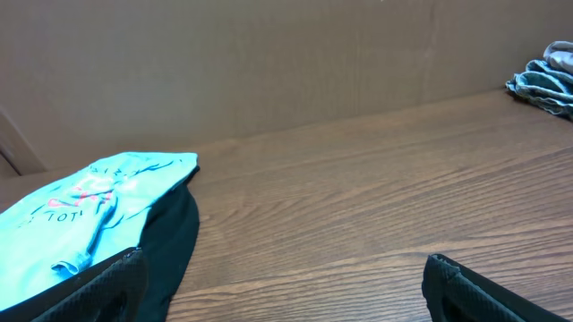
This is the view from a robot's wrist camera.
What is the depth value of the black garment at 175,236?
approx. 36.2 centimeters

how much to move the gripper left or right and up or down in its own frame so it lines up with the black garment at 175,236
14.1 centimeters to the left / 17.2 centimeters down

